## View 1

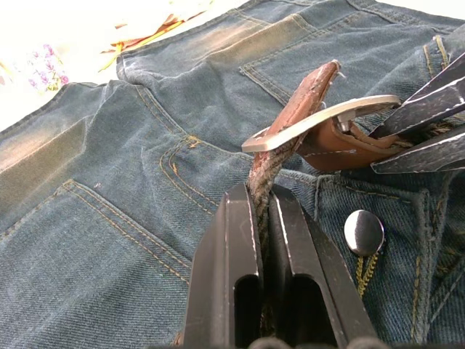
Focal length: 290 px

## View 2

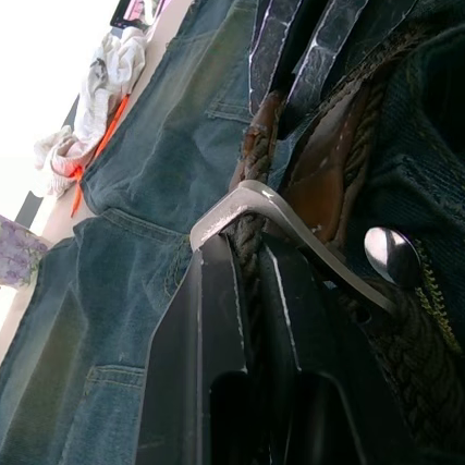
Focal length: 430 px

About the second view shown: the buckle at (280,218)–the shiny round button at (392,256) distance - 1.4 in
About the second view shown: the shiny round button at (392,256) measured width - 0.4 in
